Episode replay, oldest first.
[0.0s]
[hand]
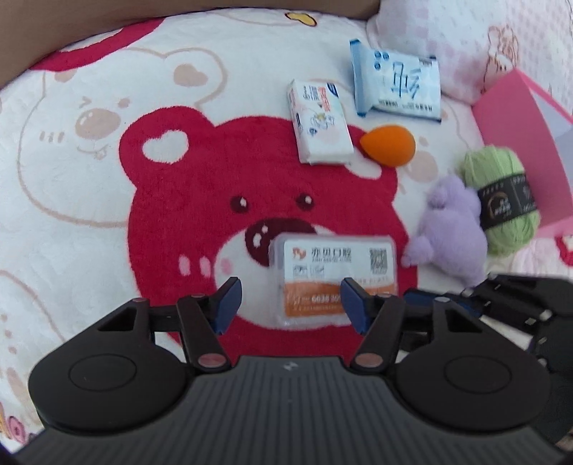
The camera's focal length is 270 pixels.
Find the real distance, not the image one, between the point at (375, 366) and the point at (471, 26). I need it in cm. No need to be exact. That's roughly 40cm.
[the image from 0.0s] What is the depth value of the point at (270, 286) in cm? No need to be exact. Roughly 18cm.
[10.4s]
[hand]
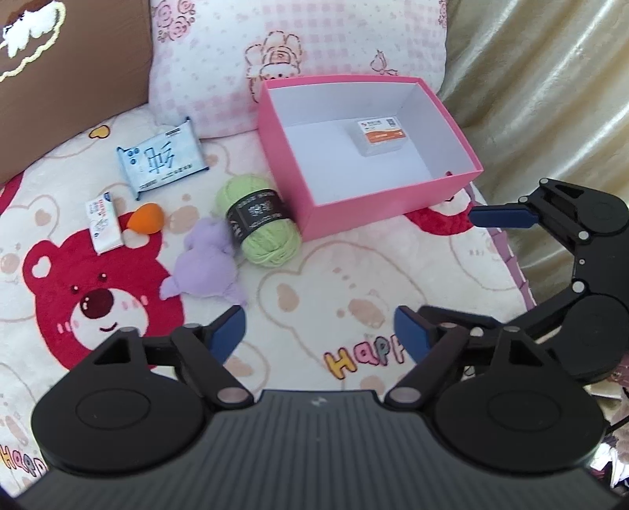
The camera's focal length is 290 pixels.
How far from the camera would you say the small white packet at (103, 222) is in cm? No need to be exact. Looks like 31cm.
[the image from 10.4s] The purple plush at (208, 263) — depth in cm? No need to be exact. I'd estimate 32cm.
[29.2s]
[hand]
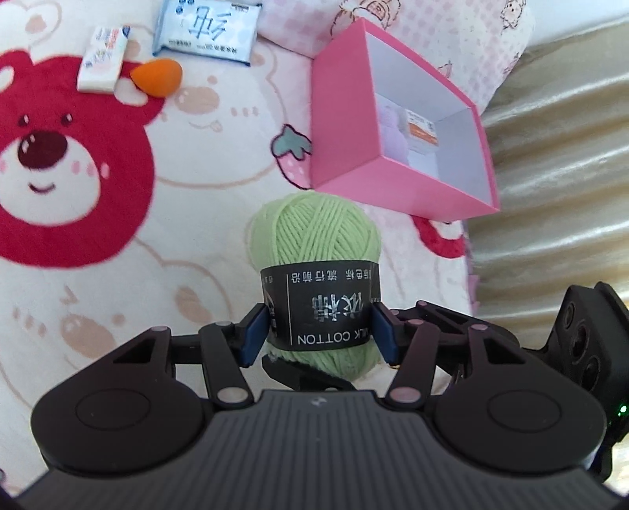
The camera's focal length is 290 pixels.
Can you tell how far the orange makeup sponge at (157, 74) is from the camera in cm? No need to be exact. It's roughly 21cm from the lens.
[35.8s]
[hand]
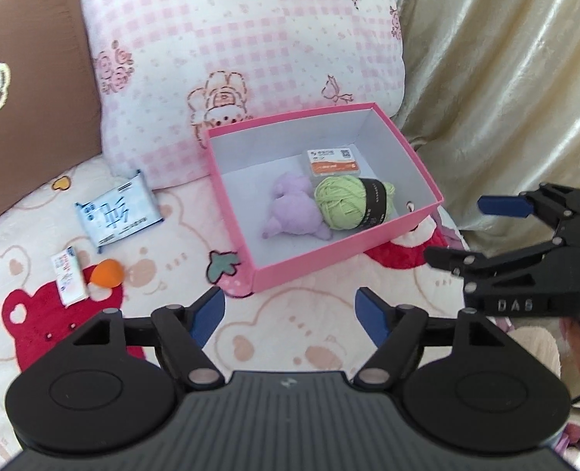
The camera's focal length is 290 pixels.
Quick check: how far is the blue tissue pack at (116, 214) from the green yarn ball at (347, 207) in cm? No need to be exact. Estimated: 33cm.
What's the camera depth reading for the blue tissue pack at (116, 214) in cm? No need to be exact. 36cm or so.
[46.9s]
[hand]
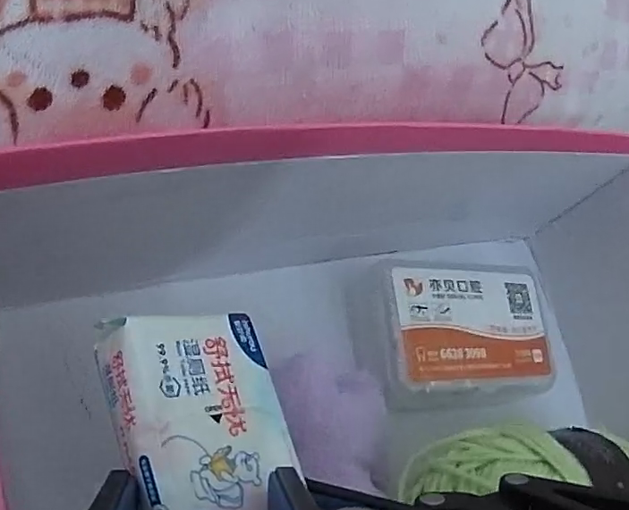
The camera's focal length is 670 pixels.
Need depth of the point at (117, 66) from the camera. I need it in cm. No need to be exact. I'd say 20cm.
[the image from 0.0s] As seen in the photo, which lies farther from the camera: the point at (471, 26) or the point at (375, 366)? I think the point at (471, 26).
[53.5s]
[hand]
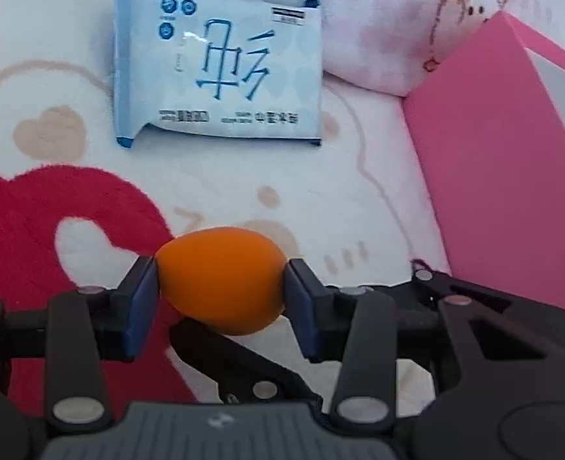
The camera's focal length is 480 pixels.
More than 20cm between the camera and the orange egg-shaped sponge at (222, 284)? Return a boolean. False
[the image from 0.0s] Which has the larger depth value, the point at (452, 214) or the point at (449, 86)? The point at (449, 86) is more distant.
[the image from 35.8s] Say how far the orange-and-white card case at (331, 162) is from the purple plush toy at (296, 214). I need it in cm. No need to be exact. My estimate is 12cm.
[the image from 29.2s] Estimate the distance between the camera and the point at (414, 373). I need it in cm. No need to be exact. 7cm.
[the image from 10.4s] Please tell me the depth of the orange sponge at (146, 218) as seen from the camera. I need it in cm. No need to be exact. I'd say 33cm.
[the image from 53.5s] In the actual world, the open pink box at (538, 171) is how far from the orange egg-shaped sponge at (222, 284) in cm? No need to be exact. My estimate is 19cm.
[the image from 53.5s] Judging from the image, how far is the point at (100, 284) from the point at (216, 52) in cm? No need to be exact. The distance is about 12cm.
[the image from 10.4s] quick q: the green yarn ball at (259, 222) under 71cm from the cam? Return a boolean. True
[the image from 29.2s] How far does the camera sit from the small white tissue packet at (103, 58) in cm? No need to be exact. Its depth is about 18cm.
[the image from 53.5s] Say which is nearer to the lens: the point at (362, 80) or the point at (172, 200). The point at (172, 200) is nearer the lens.
